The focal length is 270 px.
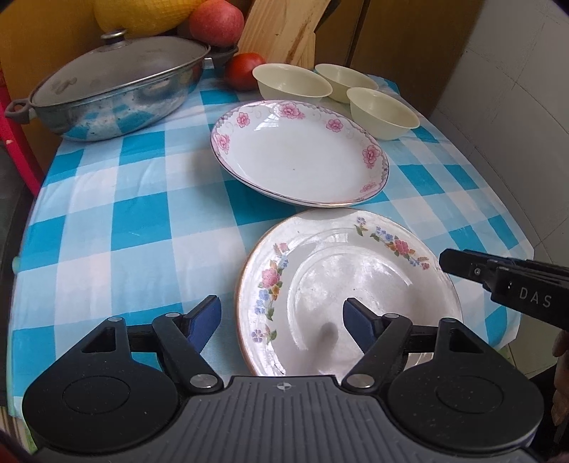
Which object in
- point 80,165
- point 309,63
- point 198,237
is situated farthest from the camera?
point 309,63

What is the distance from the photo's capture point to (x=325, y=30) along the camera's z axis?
42.3 cm

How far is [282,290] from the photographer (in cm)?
16.2

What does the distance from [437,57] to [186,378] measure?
0.837m

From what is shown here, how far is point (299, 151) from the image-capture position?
11.21 inches

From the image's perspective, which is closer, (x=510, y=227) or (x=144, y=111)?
(x=144, y=111)

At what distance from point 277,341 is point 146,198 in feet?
0.581

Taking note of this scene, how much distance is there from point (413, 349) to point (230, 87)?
1.378ft

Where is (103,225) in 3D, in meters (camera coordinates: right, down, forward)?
(-0.162, -0.014, 0.199)

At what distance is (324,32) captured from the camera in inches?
16.76

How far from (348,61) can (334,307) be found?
57.6cm

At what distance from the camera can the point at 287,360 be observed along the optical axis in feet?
0.472

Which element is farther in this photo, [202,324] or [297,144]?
[297,144]

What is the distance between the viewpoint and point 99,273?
0.174 m

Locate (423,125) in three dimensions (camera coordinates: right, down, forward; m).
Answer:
(0.274, -0.227, 0.435)

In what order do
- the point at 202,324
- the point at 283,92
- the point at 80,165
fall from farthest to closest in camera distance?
the point at 283,92 > the point at 80,165 > the point at 202,324

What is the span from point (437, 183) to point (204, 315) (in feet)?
1.118

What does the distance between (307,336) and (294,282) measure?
1.37 inches

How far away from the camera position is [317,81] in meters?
0.359

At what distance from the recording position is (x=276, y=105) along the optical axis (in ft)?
0.981

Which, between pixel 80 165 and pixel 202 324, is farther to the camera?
pixel 80 165

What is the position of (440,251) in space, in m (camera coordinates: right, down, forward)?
(0.165, 0.011, 0.247)

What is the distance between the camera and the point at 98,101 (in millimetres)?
194
